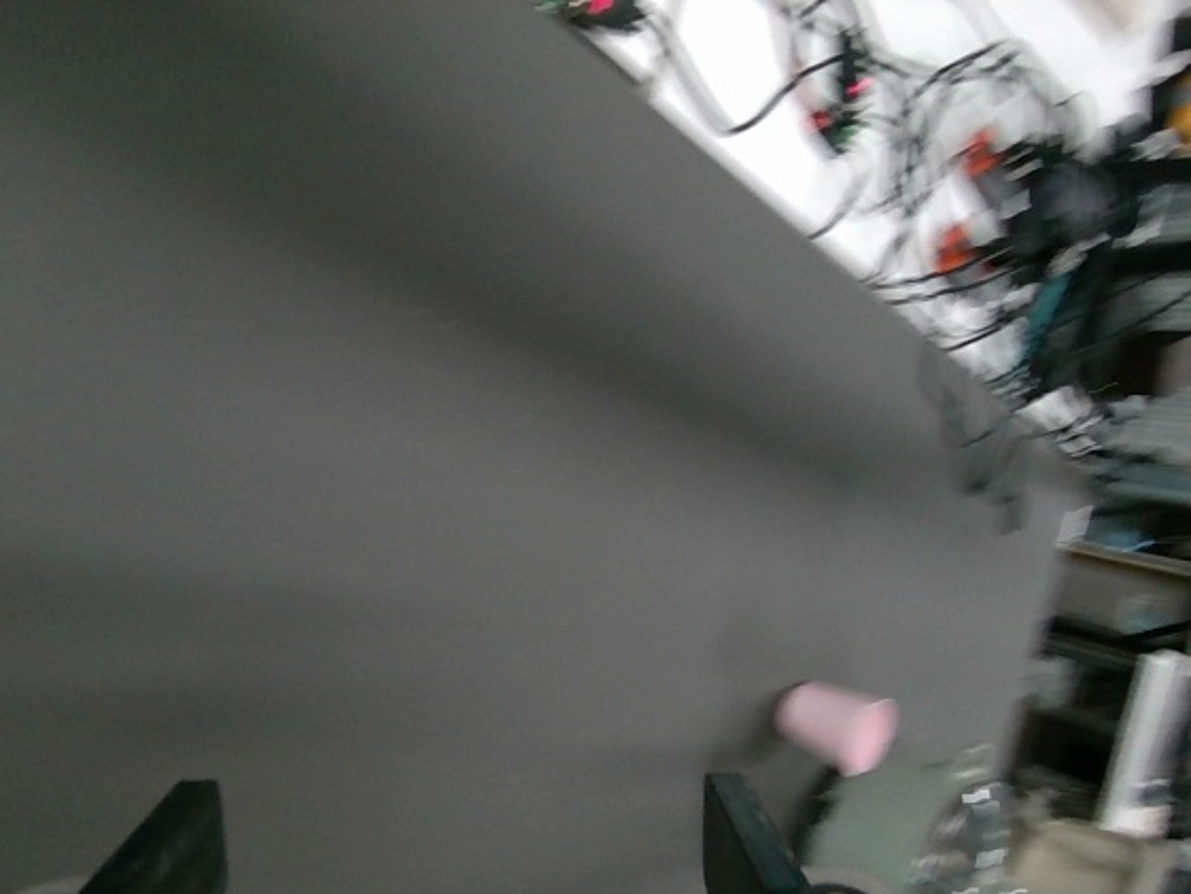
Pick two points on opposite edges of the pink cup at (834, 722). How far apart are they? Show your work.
Real span ≈ 7.7 cm
Opposite edges: (825, 763), (843, 688)
Span in pixels = sqrt((843 - 825)^2 + (763 - 688)^2) = 77 px
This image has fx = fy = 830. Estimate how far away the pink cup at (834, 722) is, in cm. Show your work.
Depth = focal length * real span / span in pixels = 830 * 7.7 / 77 = 83.0 cm
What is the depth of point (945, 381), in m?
0.959
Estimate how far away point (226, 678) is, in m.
0.462
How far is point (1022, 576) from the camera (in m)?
1.250
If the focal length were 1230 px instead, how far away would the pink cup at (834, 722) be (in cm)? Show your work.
Depth = focal length * real span / span in pixels = 1230 * 7.7 / 77 = 123.0 cm
